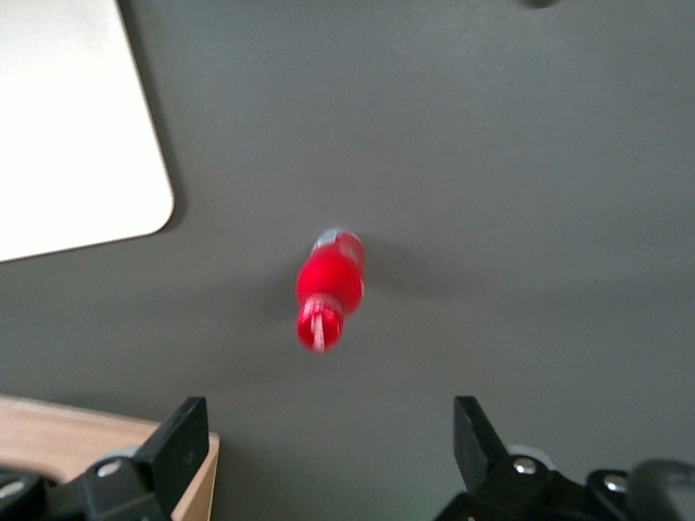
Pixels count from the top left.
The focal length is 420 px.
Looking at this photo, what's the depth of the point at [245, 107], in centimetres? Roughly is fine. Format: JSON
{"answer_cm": 37}

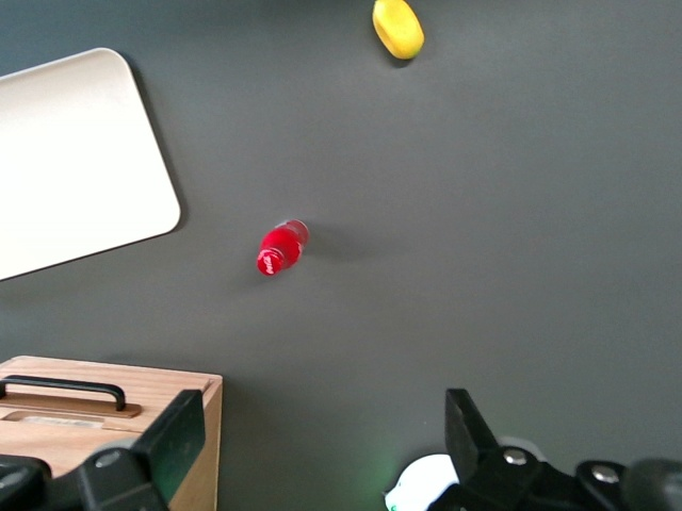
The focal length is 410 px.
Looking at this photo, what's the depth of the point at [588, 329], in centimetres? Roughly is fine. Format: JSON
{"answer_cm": 64}

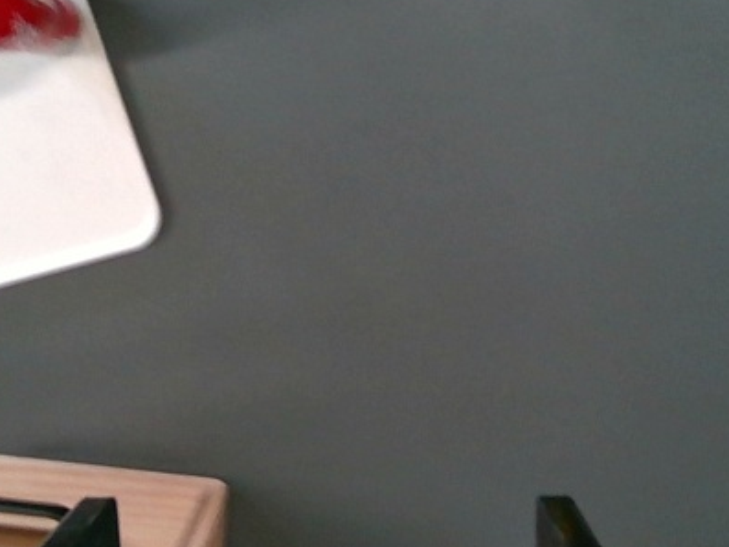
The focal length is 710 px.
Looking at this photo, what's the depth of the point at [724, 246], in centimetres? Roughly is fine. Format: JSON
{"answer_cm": 62}

